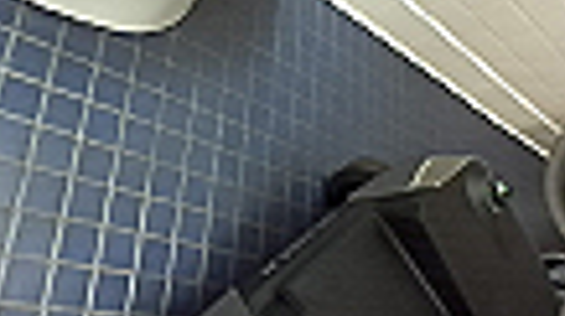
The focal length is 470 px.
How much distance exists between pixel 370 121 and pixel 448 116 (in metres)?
0.341

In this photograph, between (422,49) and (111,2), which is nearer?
(111,2)

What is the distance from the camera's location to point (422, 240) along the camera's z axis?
588 millimetres

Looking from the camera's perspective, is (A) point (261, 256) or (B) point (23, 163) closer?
(B) point (23, 163)

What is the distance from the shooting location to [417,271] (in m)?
0.598

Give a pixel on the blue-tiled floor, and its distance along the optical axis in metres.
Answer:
(18, 178), 0.539 metres

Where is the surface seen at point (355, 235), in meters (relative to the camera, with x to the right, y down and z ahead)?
(0.089, 0.096, 0.581)

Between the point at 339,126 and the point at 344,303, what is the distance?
476 millimetres

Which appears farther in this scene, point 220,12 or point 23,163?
point 220,12

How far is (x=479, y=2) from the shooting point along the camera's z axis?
3.310 ft

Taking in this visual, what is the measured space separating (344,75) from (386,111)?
0.459ft

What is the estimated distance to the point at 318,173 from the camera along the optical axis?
86.9cm

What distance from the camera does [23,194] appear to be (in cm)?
54.0

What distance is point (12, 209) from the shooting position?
528 millimetres

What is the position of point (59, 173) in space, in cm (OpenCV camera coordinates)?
(-28.2, 1.9, 57.3)

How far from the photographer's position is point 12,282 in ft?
1.669

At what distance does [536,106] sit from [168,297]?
3.965ft

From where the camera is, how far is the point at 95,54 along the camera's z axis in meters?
0.641
